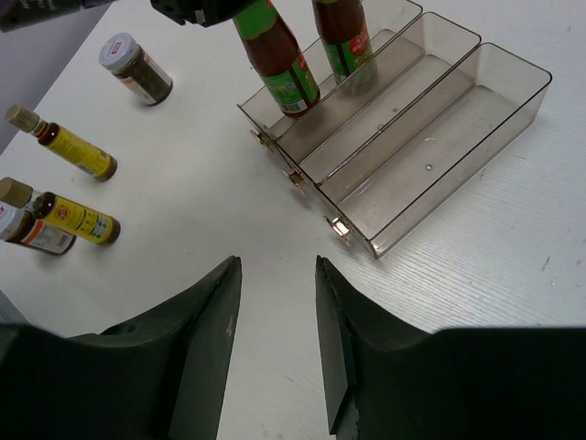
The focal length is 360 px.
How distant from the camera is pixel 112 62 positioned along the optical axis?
0.514 meters

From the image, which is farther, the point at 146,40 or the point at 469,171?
the point at 146,40

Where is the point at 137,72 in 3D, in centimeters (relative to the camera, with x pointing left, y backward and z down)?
(23.5, -53.7, -23.0)

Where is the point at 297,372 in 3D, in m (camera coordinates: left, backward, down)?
(-0.004, -0.363, 0.149)

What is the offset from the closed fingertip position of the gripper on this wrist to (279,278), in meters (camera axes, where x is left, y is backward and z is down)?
(0.009, -0.258, 0.043)

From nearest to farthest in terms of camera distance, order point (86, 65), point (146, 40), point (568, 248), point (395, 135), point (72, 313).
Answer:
point (568, 248) → point (395, 135) → point (72, 313) → point (146, 40) → point (86, 65)

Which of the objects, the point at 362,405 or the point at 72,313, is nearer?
the point at 362,405

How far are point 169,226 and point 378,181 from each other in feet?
0.930

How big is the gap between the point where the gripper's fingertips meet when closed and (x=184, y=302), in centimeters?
6.0

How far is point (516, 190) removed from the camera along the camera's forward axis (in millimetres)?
352

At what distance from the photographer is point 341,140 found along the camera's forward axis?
1.452 feet

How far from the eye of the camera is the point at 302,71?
1.271 feet

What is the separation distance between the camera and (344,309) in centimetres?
9.0

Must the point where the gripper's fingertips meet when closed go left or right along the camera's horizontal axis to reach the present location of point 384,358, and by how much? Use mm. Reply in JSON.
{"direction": "right", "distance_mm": 17}

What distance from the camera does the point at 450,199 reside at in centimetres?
37.2

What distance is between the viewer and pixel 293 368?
36.6cm

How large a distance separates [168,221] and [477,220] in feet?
1.258

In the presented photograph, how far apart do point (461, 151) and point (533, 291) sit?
0.158 m

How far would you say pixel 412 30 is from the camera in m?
0.400

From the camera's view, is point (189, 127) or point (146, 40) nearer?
point (189, 127)

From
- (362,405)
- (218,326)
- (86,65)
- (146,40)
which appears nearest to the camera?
(362,405)

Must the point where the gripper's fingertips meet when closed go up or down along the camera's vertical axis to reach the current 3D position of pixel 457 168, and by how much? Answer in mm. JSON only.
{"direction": "up", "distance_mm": 70}

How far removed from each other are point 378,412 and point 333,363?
32 mm

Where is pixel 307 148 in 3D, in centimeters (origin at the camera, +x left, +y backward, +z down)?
(-1.7, -44.1, -9.5)

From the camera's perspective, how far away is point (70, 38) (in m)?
0.771

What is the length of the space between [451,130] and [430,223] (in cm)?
11.2

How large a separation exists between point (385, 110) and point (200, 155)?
0.264 meters
